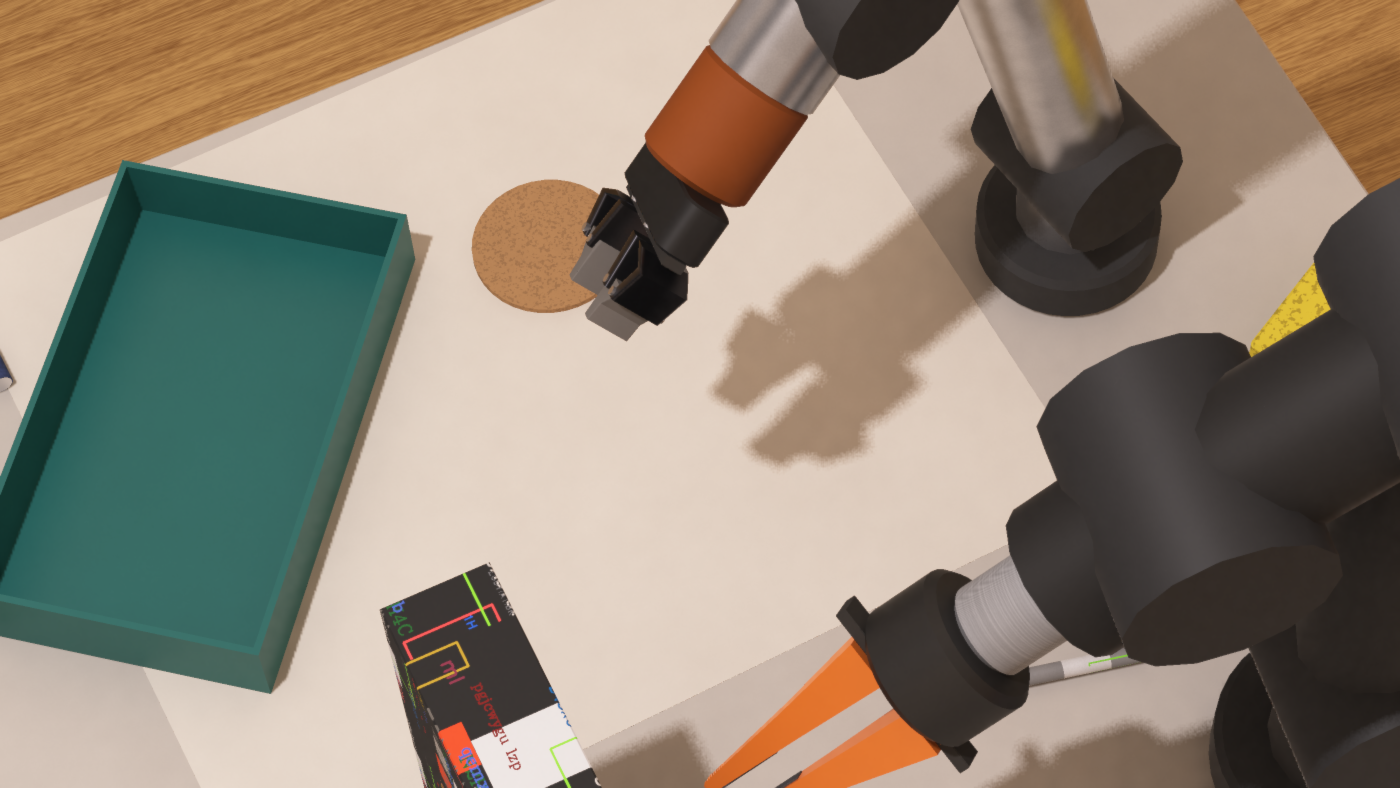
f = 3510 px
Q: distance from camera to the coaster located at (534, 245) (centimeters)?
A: about 199 cm
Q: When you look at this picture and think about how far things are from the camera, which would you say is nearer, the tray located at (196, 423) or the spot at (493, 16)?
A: the tray located at (196, 423)
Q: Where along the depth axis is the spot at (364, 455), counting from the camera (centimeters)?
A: about 193 cm
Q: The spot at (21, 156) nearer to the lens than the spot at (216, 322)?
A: no
